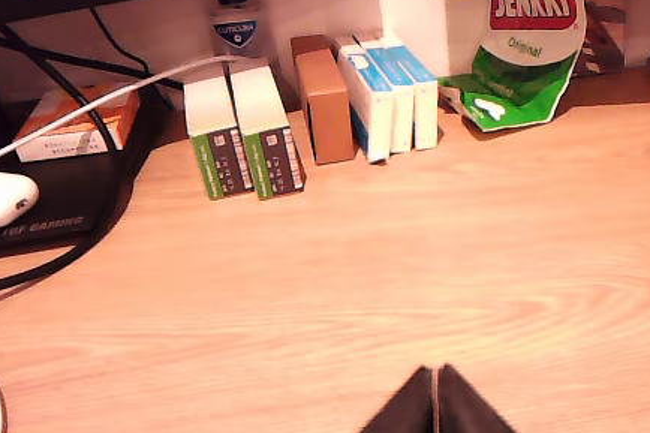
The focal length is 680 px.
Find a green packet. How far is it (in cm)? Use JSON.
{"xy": [523, 68], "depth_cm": 56.3}
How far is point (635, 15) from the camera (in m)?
0.601
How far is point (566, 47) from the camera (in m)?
0.529
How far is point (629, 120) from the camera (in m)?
0.522
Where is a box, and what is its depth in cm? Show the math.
Pixel: (322, 90)
Opposite edges: (303, 109), (348, 102)
Span in the image = sqrt((348 - 303)**2 + (109 - 102)**2) = 46 px
Physical span ~ 3.2 cm
Depth = focal length * physical span / span in the image = 680 * 3.2 / 46 = 47.3 cm
